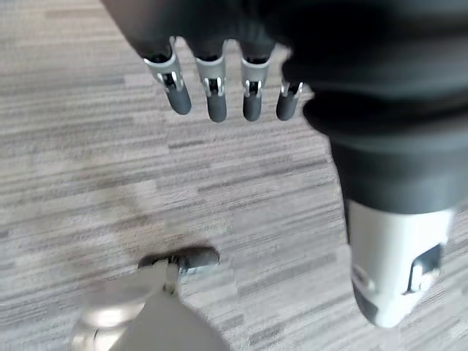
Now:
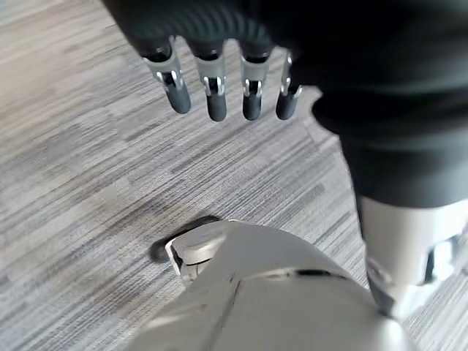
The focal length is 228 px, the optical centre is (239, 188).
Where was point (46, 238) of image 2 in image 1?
[60, 210]
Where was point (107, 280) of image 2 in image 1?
[97, 271]
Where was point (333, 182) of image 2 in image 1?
[346, 256]
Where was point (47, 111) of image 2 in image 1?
[110, 96]
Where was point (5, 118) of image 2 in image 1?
[70, 88]
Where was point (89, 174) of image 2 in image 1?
[123, 165]
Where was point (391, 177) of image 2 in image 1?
on the gripper
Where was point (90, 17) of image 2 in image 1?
hidden
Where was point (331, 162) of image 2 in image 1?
hidden
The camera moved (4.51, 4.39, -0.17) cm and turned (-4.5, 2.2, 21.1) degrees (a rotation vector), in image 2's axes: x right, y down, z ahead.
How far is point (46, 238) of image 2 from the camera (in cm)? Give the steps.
Match in image 1: (60, 210)
Lens distortion: small
With the camera's turn undone = (60, 210) rotated by (4.5, -2.2, -21.1) degrees = (66, 258)
Disparity in x = 66 - 46 = 20 px
Pixels from centre = 66 - 239 = -173 px
Depth = (focal length * move right - pixels from centre * move ahead) / disparity = (228 * 4.51 - (-173) * (-0.17)) / 20 = (1028.28 - 29.41) / 20 = 998.87 / 20 = 49.9 cm
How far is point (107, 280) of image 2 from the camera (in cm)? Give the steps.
Match in image 1: (97, 271)
Lens distortion: small
With the camera's turn undone = (97, 271) rotated by (4.5, -2.2, -21.1) degrees = (126, 299)
Disparity in x = 126 - 107 = 19 px
Pixels from centre = 126 - 239 = -113 px
Depth = (focal length * move right - pixels from centre * move ahead) / disparity = (228 * 4.51 - (-113) * (-0.17)) / 19 = (1028.28 - 19.21) / 19 = 1009.07 / 19 = 53.1 cm
